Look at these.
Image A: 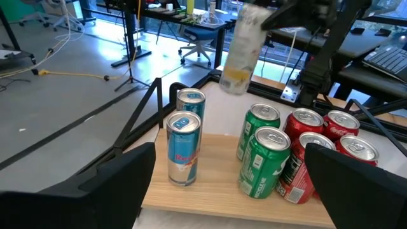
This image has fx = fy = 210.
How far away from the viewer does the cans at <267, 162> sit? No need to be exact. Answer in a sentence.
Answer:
It's 304 mm away.
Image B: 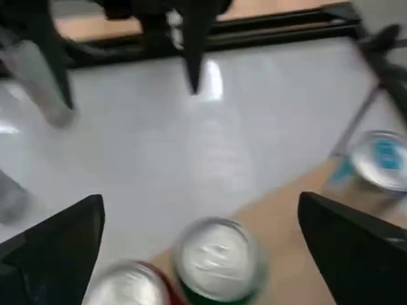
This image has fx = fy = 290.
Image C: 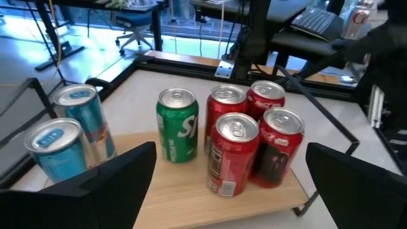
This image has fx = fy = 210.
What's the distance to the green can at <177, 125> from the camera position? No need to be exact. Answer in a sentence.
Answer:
That's 294 mm.
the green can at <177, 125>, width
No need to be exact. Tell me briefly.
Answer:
Roughly 59 mm.
